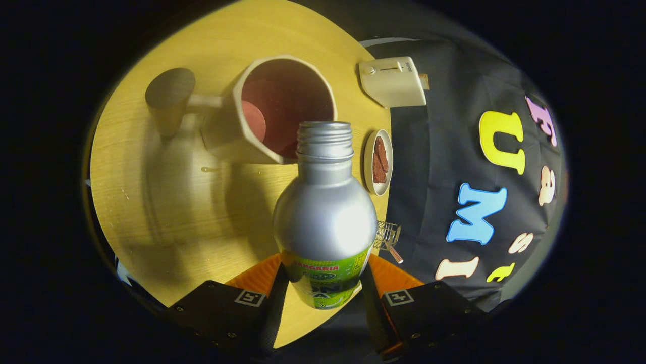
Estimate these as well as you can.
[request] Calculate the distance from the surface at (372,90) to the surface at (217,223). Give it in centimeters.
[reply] approx. 46.6 centimeters
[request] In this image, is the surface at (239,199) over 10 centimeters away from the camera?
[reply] yes
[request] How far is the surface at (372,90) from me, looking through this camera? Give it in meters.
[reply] approx. 0.353 meters
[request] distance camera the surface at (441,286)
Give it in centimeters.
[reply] approx. 6.4 centimeters
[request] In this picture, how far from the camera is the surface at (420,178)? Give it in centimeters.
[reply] approx. 64.9 centimeters
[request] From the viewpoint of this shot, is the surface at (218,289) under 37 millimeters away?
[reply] no
